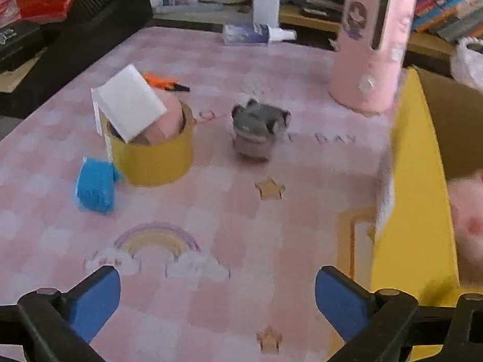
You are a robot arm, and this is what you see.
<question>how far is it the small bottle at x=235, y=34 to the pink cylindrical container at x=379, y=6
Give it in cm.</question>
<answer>About 26 centimeters.</answer>
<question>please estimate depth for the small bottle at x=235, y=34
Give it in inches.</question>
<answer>Roughly 23 inches from the viewpoint.</answer>
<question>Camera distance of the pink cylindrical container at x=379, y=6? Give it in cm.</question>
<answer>35 centimeters, roughly.</answer>
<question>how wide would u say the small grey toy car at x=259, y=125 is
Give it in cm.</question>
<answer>Approximately 4 centimeters.</answer>
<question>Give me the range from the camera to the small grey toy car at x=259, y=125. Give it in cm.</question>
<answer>33 centimeters, roughly.</answer>
